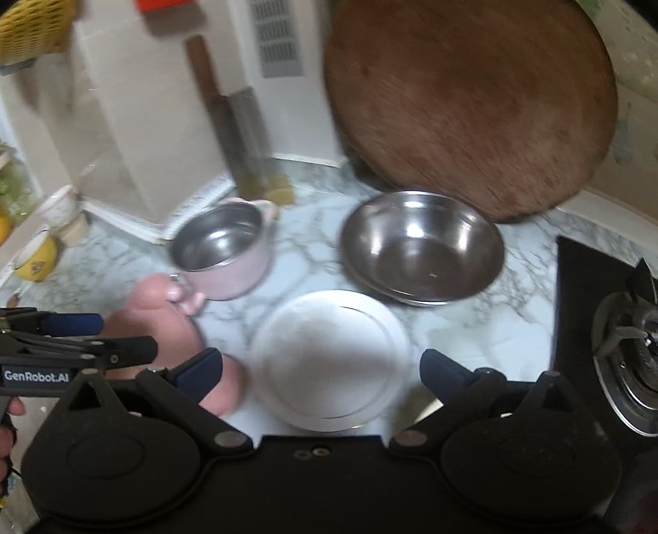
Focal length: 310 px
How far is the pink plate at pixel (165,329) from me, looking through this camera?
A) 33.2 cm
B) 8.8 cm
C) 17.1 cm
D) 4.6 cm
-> A
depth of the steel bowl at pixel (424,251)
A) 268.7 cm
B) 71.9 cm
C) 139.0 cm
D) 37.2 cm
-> D
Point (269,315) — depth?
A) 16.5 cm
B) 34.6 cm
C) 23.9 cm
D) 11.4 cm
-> B
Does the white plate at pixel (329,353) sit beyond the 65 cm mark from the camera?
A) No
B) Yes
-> A
